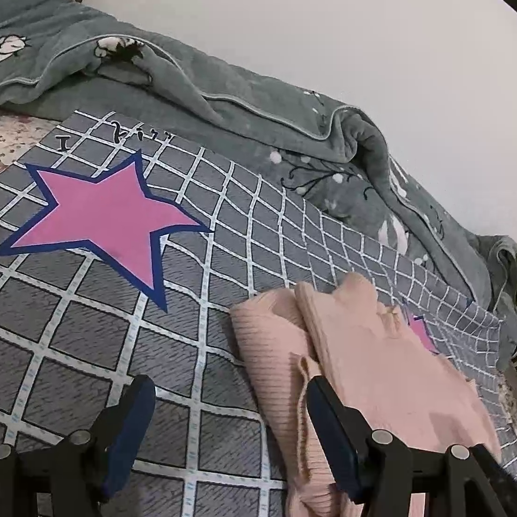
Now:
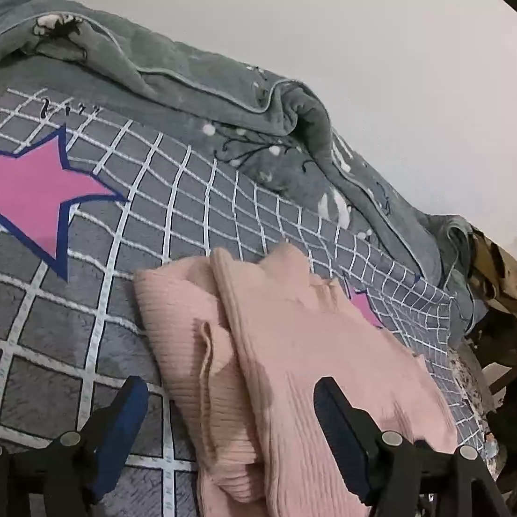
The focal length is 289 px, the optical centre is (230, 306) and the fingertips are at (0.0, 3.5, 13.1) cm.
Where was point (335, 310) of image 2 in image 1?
[398, 338]
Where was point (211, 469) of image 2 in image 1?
[301, 488]
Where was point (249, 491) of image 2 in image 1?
[329, 507]
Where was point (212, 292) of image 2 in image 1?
[300, 325]
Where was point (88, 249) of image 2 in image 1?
[182, 280]
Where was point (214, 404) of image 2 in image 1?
[310, 431]
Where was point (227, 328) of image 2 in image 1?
[316, 360]
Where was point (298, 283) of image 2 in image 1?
[366, 312]
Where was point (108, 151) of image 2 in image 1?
[186, 180]
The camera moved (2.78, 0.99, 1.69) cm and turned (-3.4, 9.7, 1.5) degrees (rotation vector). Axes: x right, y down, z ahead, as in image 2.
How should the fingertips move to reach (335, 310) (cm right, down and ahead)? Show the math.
Same point in image 1: (398, 338)
Lens distortion: too large to triangulate
Depth ≈ 32.9 cm
Right of the camera ≈ 12.5 cm
Down from the camera ≈ 0.5 cm
From the fingertips = (right, down, depth) − fingertips = (12.5, 0.5, 32.9) − (0.0, 3.5, 13.1) = (12.5, -3.0, 19.8) cm
Between the fingers? no
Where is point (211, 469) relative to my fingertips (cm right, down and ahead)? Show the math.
Same point in image 1: (301, 488)
Lens distortion: too large to triangulate
Depth ≈ 12.3 cm
Right of the camera ≈ -0.9 cm
Down from the camera ≈ 7.9 cm
From the fingertips = (right, down, depth) − fingertips = (-0.9, 7.9, 12.3) − (0.0, 3.5, 13.1) = (-0.9, 4.4, -0.8) cm
Between the fingers? no
